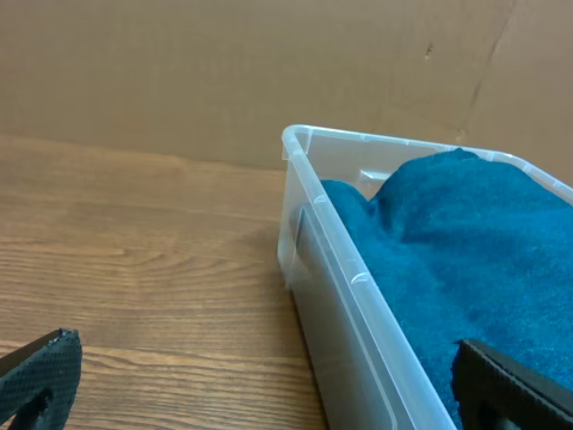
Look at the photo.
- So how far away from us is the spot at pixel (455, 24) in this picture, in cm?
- about 57.1 centimeters
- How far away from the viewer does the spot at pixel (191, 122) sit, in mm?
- about 584 millimeters
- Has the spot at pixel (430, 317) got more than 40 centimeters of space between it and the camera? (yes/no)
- no
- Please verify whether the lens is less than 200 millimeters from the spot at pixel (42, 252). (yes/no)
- no
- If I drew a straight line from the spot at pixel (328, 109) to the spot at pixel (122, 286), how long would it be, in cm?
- about 40.9 centimeters
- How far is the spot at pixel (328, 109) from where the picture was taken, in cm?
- about 60.4 centimeters
